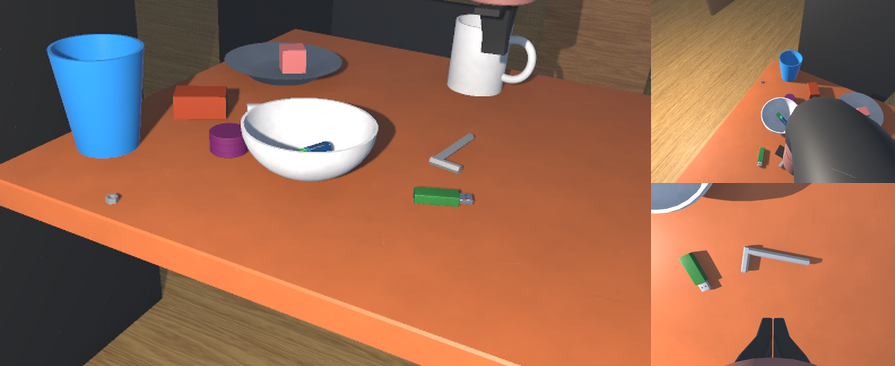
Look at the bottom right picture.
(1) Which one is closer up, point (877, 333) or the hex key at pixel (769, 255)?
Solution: hex key at pixel (769, 255)
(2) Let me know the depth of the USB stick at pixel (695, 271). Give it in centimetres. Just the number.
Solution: 19.4
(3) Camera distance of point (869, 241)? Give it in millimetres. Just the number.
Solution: 188
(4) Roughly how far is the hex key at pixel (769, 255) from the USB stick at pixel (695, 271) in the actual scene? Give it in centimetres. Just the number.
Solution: 9.6
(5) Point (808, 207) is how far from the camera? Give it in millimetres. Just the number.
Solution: 176
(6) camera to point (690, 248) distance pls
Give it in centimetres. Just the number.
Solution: 19.4
